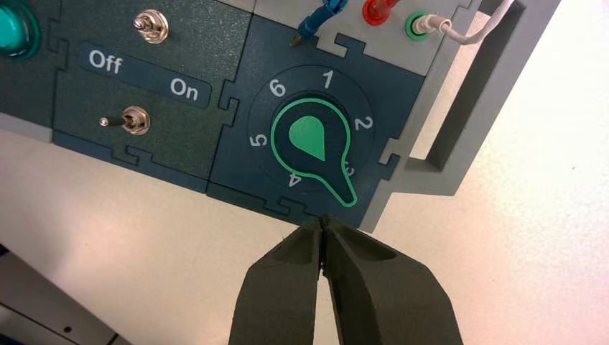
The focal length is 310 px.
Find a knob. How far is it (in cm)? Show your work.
Pixel: (313, 146)
Edge pixels: (275, 157), (348, 149)
Apparent size = √((348 − 275)² + (157 − 149)²) = 73 px
Actual size ≈ 3.9 cm
Distance = focal length × actual size ÷ apparent size = 310 × 3.9 ÷ 73 = 16.6 cm
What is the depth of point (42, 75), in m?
0.176
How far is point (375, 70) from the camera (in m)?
0.169
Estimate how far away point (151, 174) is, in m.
0.193
